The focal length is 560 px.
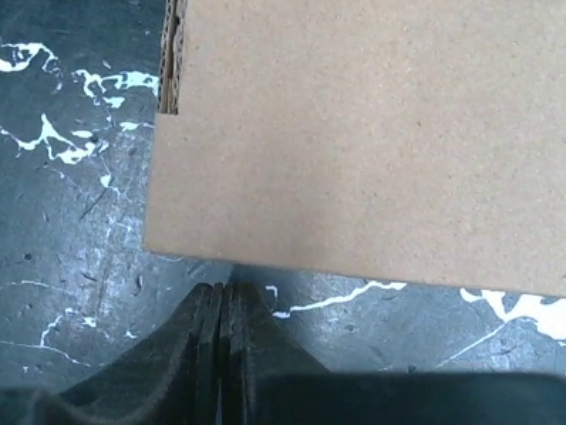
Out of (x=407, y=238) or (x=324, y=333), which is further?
(x=324, y=333)

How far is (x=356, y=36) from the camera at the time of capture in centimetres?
11.8

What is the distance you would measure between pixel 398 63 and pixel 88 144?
100 mm

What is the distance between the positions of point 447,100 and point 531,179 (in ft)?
0.08

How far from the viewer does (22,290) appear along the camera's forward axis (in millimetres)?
170

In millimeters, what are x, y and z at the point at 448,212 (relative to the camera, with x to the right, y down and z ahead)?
(35, 0, 120)

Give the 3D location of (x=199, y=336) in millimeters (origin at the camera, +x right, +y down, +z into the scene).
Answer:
(-15, 23, 103)

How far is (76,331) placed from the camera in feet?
0.56

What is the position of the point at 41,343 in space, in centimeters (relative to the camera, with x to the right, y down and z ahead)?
(-7.6, 4.1, 17.1)

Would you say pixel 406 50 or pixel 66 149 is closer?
pixel 406 50

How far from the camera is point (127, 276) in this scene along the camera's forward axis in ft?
0.56

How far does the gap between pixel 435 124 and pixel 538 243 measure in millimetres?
33

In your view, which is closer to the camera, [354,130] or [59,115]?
[354,130]

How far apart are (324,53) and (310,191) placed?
0.03 meters

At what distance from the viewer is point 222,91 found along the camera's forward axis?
0.12 m

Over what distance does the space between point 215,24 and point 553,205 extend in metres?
0.08

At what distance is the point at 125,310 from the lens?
171mm

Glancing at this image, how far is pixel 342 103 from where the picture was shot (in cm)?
11.9

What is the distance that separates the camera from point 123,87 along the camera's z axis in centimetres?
17.1

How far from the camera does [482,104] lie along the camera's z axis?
119 mm

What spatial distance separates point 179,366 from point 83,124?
111 mm
